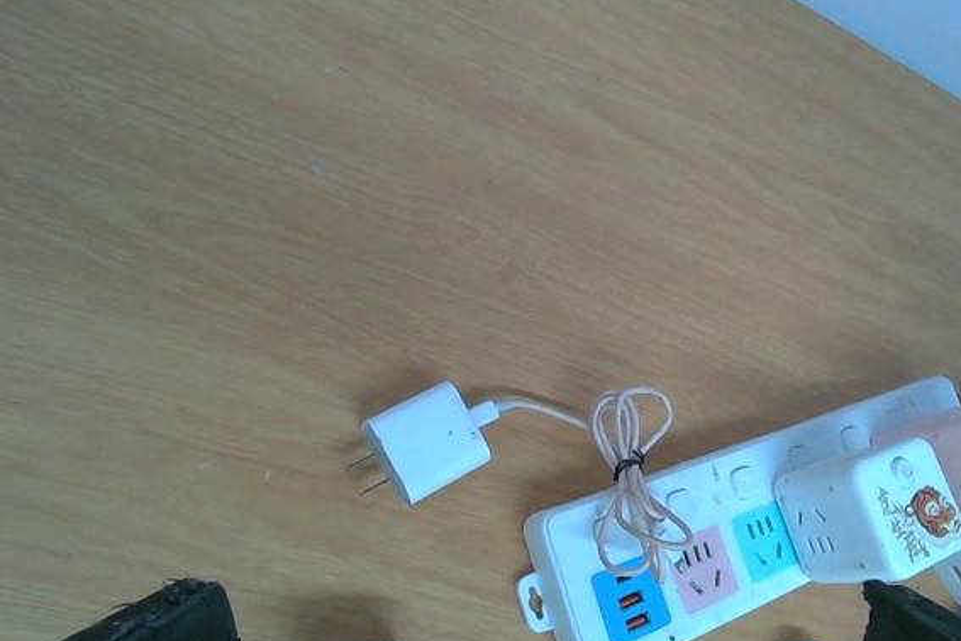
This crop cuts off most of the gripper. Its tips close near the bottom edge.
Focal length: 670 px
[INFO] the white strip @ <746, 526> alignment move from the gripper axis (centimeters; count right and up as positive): 10.2, -13.9
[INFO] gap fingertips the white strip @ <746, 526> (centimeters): 26.5
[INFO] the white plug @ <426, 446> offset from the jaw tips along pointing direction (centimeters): 17.6
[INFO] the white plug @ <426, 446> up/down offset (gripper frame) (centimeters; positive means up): -7.8
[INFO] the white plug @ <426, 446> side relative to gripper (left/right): left
